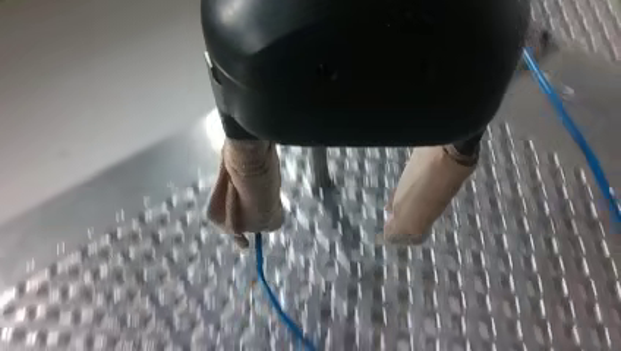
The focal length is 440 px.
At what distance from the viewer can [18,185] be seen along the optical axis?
1.054 ft

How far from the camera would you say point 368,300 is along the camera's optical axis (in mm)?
249

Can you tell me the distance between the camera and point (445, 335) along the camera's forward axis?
0.770ft

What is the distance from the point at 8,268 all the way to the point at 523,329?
30.5cm

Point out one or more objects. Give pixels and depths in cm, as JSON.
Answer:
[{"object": "post", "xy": [320, 165], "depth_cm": 28.8}]

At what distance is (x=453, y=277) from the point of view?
255 mm

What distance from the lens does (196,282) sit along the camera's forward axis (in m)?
0.26

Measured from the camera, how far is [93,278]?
0.884 ft

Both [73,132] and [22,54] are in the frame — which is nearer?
[73,132]

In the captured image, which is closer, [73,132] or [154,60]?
[73,132]

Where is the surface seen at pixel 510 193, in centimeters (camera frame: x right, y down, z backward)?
(12.6, 0.3, -28.8)

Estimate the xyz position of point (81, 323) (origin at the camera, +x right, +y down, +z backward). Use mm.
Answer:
(-132, 76, -252)

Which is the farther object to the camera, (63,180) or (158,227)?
(63,180)

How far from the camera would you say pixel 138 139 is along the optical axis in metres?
0.34

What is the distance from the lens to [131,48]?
16.51 inches

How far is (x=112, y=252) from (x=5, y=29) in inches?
13.08

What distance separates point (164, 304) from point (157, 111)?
0.17 metres

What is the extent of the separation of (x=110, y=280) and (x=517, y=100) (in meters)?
0.31
